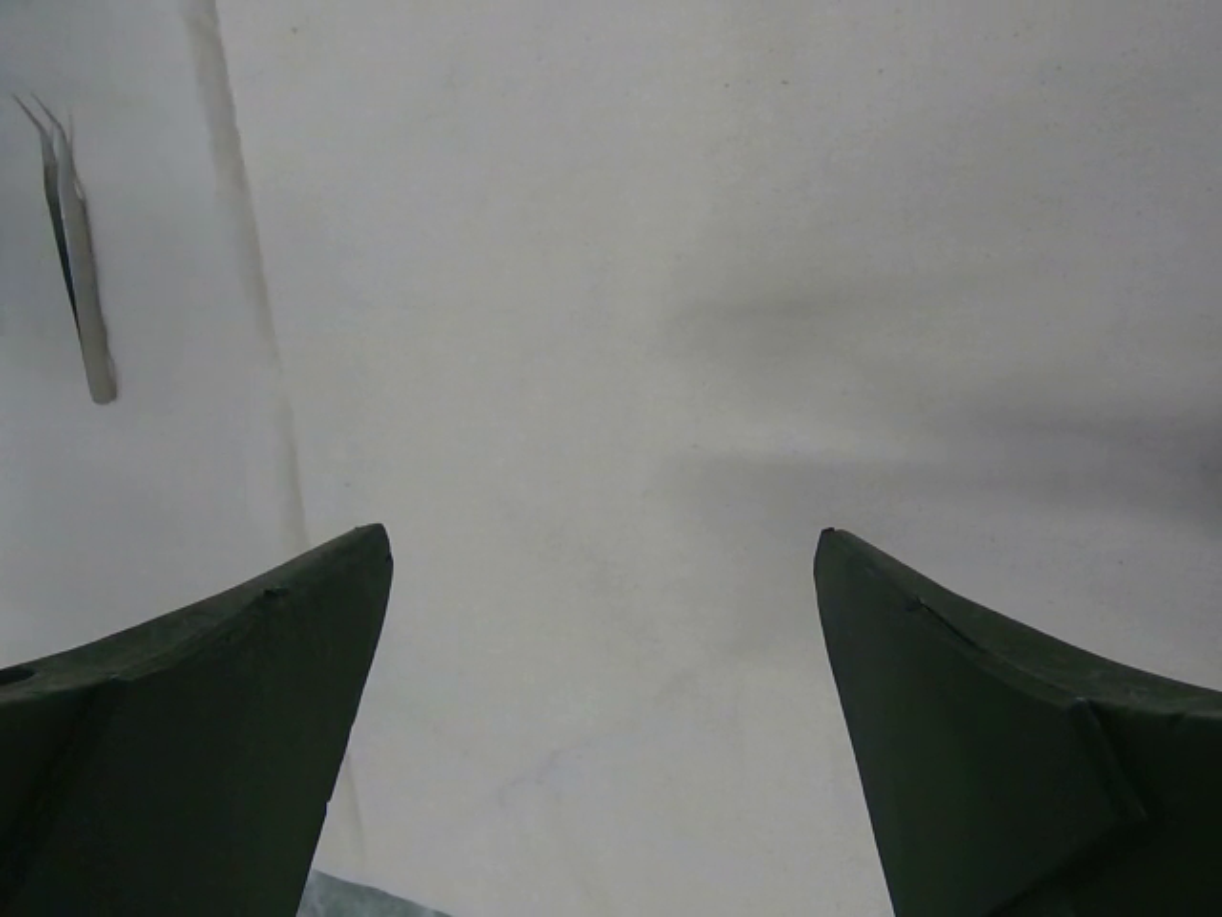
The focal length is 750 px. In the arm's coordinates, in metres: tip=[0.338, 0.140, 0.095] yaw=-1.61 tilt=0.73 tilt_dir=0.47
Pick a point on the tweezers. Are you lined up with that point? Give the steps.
Tweezers: at (62, 182)
Spot straight below the gripper: (721, 454)
Error right in the image ~ -0.273 m
Error up in the image ~ 0.087 m
Image right, in the arm's axes = (cos(yaw), sin(yaw)) = (cos(-1.61), sin(-1.61)) = (-0.039, -0.999)
Image up, in the arm's axes = (-sin(yaw), cos(yaw)) = (0.999, -0.039)
Move = error right * image right + error up * image up = -0.273 * (-0.039, -0.999) + 0.087 * (0.999, -0.039) = (0.098, 0.269) m
Target = tip + move = (0.338, 0.140) + (0.098, 0.269) = (0.436, 0.409) m
Distance to move = sqrt(0.098**2 + 0.269**2) = 0.286 m
Lined up (within 0.02 m)? 0.286 >= 0.02, so no
